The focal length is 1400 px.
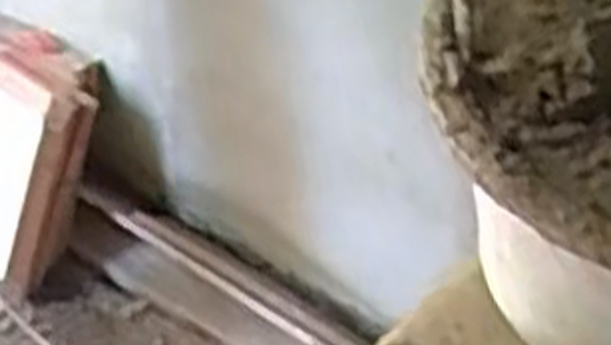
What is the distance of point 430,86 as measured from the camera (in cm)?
61.0

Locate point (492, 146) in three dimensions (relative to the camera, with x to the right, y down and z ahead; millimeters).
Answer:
(79, -11, 584)

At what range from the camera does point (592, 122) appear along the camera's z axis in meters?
0.60

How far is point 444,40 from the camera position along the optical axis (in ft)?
2.04

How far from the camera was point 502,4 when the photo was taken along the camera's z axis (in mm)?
666

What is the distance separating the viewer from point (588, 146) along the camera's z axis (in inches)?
23.35

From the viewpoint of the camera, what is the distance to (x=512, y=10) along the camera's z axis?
668 mm

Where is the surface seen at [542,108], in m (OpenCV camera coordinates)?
(0.102, -0.027, 0.597)

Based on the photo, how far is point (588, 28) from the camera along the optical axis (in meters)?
0.59

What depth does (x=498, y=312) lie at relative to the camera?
707 mm

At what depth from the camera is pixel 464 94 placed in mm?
605

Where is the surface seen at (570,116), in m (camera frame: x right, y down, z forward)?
(0.115, -0.024, 0.600)
